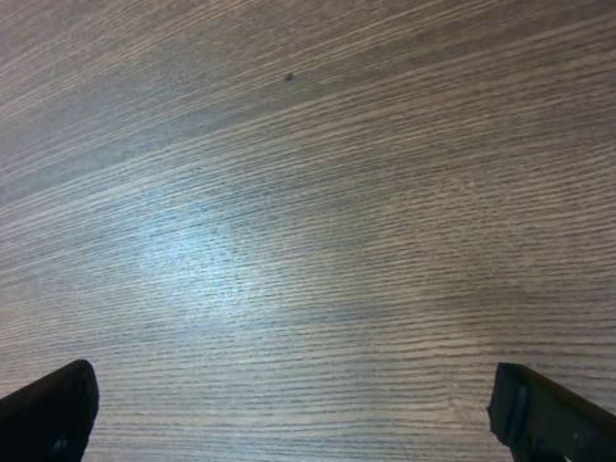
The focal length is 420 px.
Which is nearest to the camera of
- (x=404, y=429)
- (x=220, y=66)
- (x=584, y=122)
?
(x=584, y=122)

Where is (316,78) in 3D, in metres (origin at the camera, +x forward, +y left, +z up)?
(0.188, -0.004, 0.069)

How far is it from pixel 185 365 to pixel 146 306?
0.04 metres

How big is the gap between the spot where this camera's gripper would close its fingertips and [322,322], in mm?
92

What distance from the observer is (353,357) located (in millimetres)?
181

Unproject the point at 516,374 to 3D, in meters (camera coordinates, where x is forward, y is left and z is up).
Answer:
(0.090, -0.045, -0.031)

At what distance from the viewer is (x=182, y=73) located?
0.21m

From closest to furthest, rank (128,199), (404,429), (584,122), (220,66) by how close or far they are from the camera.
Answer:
(584,122) → (404,429) → (220,66) → (128,199)

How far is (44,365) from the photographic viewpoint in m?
0.25

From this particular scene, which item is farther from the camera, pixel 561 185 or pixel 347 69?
pixel 347 69

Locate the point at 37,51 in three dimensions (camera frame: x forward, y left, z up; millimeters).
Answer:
(257, 170, 113)

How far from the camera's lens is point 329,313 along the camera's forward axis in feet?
0.61

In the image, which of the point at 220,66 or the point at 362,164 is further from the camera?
the point at 220,66

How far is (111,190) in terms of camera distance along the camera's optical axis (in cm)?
23.3

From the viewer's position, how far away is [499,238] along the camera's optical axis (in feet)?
0.53

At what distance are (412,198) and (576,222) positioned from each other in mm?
59

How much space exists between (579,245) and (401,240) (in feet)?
0.21

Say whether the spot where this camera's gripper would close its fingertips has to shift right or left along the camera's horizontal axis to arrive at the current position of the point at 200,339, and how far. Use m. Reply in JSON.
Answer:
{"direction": "left", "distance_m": 0.053}

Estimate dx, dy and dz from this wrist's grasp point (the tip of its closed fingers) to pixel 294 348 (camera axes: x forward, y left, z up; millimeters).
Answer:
(96, 5, -19)

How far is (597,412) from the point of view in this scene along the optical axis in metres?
0.07

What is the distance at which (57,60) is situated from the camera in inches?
9.85

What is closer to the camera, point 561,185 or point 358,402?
point 561,185

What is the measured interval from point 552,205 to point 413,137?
0.190 ft

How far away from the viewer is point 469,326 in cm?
16.4

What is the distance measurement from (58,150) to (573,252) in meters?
0.27

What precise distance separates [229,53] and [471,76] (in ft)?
0.38

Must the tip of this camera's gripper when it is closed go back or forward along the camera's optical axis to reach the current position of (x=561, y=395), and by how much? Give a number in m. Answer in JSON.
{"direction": "back", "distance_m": 0.018}
